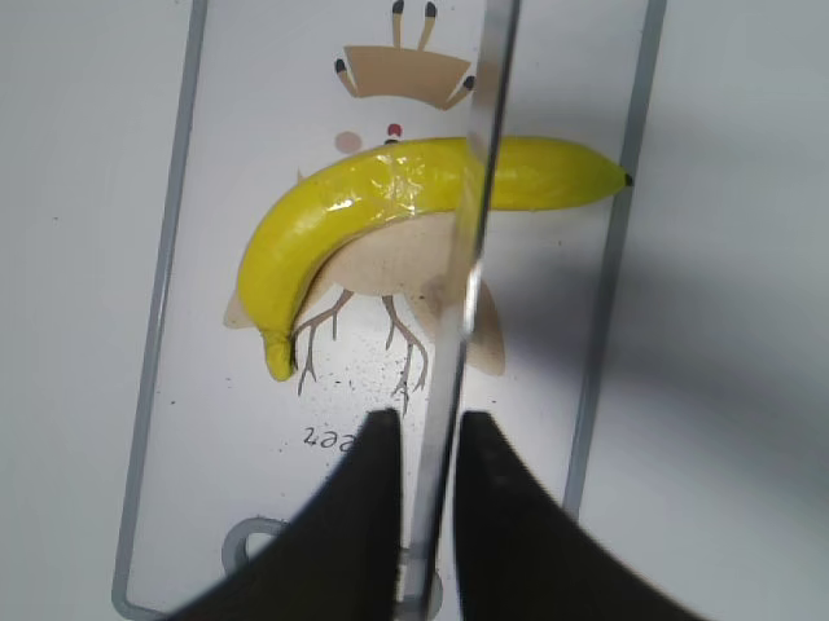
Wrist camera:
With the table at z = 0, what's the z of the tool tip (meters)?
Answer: 0.190 metres.
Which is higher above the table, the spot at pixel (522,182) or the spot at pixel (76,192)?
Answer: The spot at pixel (522,182).
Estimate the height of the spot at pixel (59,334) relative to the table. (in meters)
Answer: 0.000 metres.
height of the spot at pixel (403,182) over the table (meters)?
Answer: 0.038 metres.
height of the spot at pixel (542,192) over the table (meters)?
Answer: 0.035 metres.
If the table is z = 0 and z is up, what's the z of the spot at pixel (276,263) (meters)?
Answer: 0.038 metres.
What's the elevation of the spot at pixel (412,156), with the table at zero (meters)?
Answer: 0.038 metres.
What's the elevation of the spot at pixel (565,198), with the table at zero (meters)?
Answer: 0.034 metres.
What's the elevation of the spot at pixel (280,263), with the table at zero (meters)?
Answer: 0.038 metres.
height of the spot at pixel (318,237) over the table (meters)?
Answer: 0.038 metres.
